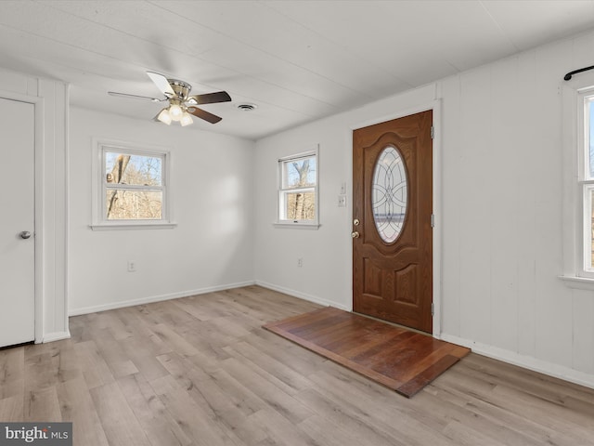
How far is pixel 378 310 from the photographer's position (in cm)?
353

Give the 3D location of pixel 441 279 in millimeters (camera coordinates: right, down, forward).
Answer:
(1334, 519, 2963)

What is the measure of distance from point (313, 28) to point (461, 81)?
4.87 feet

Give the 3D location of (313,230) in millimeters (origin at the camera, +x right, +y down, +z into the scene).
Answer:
(219, 106, 4328)

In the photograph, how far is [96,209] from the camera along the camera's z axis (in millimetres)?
3848

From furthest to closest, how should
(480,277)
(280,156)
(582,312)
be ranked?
(280,156), (480,277), (582,312)

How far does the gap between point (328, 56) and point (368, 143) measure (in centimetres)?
127

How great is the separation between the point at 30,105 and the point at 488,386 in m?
4.33

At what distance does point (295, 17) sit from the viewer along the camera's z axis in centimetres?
204

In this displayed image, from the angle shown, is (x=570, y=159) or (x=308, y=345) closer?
(x=570, y=159)

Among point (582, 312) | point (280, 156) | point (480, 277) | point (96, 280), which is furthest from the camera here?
point (280, 156)

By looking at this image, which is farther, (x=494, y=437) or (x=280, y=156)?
(x=280, y=156)

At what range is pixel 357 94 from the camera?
131 inches

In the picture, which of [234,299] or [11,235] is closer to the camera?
[11,235]

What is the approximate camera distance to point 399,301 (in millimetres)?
3326

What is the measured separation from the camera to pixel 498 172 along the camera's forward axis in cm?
259

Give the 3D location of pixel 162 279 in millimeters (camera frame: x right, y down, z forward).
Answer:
(-1838, 770, 4395)

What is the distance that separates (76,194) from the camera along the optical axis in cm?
372

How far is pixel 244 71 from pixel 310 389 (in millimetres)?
2576

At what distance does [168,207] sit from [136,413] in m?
3.01

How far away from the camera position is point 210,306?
408 centimetres

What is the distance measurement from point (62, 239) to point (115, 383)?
1.60 m

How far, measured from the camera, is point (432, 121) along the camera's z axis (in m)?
3.01
